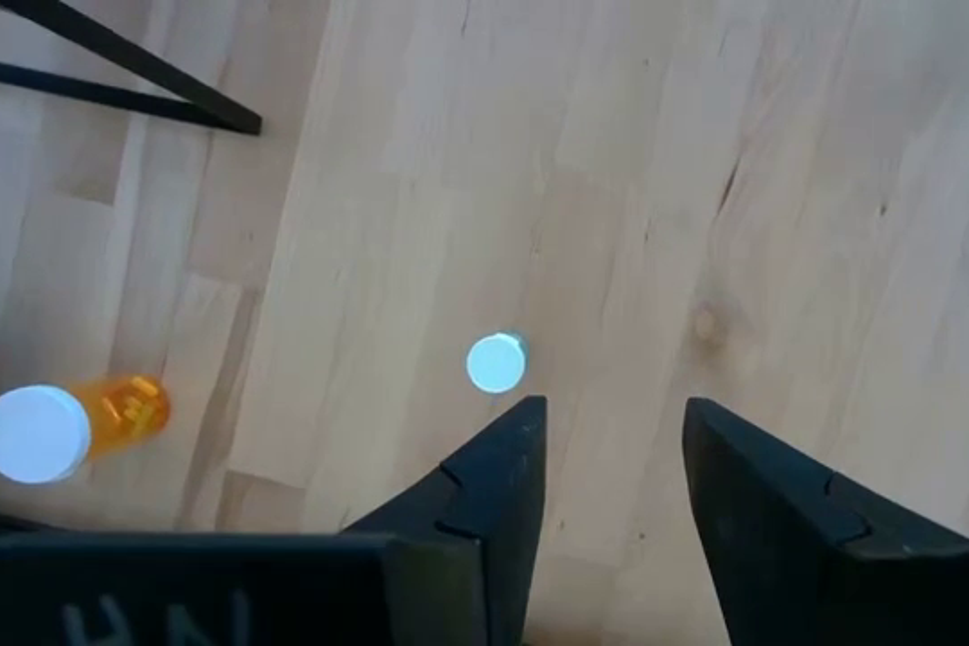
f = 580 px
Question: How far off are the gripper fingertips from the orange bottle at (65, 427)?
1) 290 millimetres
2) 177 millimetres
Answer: 1)

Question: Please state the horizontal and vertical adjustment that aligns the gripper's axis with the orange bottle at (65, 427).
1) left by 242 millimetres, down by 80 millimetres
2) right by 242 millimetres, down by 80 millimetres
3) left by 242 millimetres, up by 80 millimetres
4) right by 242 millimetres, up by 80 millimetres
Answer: 1)

